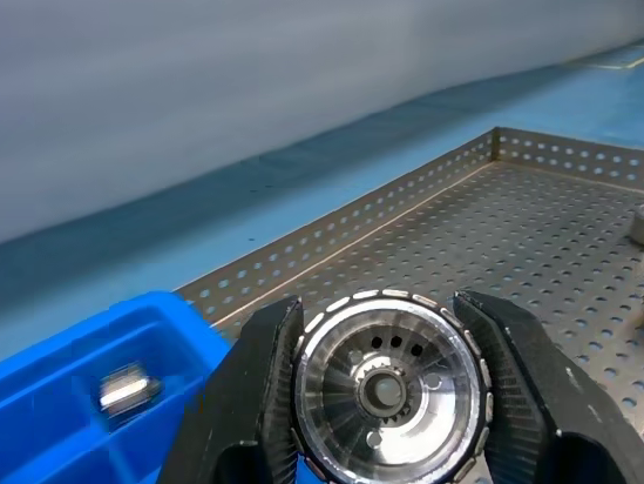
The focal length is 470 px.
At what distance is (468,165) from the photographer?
49.1 cm

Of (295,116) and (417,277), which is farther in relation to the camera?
(295,116)

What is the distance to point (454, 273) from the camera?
1.149 ft

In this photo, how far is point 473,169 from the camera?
49.7cm

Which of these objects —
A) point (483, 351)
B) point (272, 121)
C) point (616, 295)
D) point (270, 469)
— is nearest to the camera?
point (270, 469)

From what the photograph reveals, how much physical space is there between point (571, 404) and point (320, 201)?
43.6 centimetres

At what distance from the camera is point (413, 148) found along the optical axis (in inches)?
23.03

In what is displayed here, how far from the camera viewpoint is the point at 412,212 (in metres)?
0.44

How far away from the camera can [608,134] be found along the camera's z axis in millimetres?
552

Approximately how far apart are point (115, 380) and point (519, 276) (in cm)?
27.4

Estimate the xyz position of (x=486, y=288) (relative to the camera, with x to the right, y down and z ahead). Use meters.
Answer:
(0.118, 0.034, 0.329)

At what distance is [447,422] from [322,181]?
0.47 meters

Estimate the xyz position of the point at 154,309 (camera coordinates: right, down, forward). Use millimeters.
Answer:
(-96, 39, 265)

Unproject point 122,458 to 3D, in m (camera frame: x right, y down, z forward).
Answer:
(-0.091, 0.099, 0.211)

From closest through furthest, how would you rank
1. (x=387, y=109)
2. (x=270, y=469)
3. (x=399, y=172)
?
(x=270, y=469), (x=399, y=172), (x=387, y=109)

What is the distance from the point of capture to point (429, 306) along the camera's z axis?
8.2 centimetres

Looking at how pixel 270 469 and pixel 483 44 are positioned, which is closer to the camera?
pixel 270 469

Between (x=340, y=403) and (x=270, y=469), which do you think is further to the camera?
(x=340, y=403)

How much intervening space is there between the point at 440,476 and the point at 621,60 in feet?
3.36

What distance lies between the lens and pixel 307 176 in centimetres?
54.8

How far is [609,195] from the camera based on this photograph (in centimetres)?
42.0

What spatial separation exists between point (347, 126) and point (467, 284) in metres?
0.41

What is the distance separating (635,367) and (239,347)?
26.5cm
